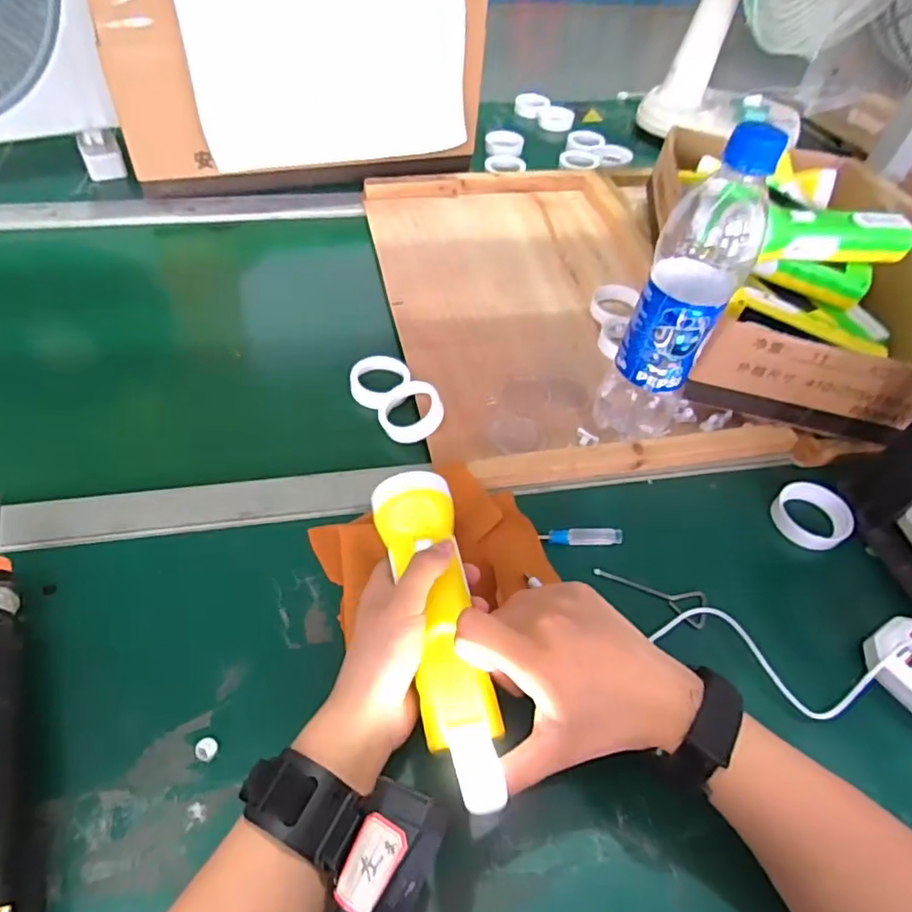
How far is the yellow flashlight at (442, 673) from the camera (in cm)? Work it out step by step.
Opposite edges: (404, 473), (481, 816)
True size ≈ 20.2 cm
Size in pixels = sqrt((481 - 404)^2 + (816 - 473)^2) = 352 px
Focal length ≈ 590 px
Distance = focal length * true size / size in pixels = 590 * 20.2 / 352 = 33.9 cm
